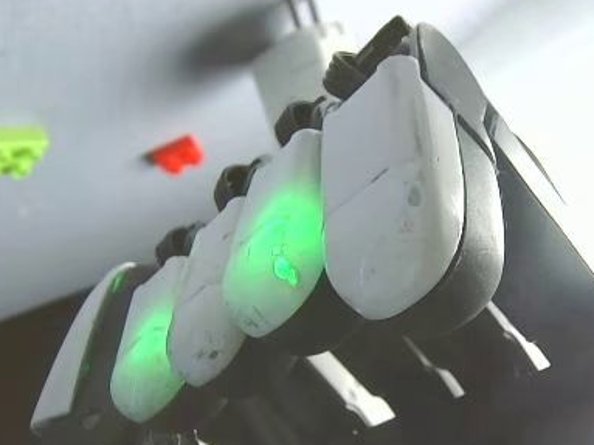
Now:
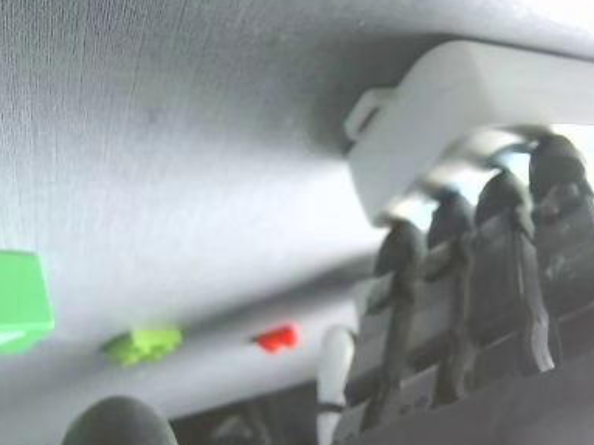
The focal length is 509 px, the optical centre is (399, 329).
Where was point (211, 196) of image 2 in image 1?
out of view
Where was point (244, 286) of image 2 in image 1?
[107, 47]
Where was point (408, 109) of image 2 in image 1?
out of view
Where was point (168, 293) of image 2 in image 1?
[4, 52]
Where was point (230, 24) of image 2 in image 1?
out of view
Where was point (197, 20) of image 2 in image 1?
out of view
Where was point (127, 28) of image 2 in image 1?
out of view
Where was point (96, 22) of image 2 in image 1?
out of view
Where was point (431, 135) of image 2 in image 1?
out of view
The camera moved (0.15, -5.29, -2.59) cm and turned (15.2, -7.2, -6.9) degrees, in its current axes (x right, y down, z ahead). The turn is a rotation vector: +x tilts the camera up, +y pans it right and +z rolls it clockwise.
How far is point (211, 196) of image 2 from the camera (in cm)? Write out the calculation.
Match in image 1: out of view, so can't triangulate
Estimated depth ≈ 20.1 cm
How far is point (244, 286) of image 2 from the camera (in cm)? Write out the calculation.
Match in image 1: (107, 47)
Lens distortion: small
With the camera's turn undone = (107, 47) rotated by (-15.2, 7.2, 6.9) degrees = (234, 190)
Shift in y = 190 - 286 = -96 px
Pixels from centre = 190 - 329 = -139 px
Depth = (focal length · move down - pixels from centre · move ahead) / shift = (509 · (-5.29) - (-139) · (-2.59)) / (-96) = (-2692.61 - 360.01) / (-96) = -3052.62 / (-96) = 31.8 cm
